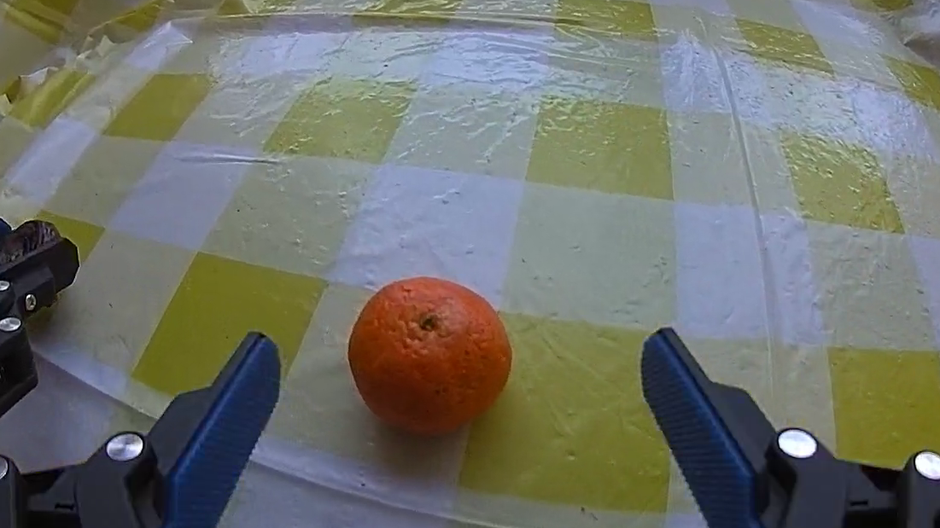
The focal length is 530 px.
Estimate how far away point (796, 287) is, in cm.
15.5
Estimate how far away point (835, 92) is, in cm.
22.9
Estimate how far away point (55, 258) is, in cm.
15.0
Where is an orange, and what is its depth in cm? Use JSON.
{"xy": [431, 354], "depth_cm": 11.8}
